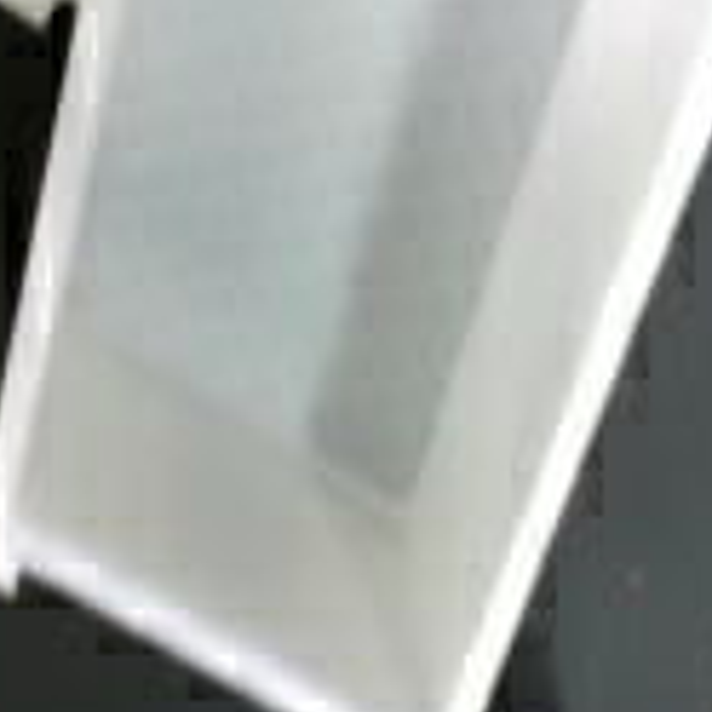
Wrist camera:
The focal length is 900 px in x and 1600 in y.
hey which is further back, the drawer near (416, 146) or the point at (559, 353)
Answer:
drawer near (416, 146)
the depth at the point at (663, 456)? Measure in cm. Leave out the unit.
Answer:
20.0
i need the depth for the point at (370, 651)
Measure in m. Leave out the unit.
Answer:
0.168
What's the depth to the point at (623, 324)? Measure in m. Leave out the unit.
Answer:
0.141
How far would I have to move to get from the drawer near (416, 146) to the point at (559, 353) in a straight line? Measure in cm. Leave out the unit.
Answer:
3.9
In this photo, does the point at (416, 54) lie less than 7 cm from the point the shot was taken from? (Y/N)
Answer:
N
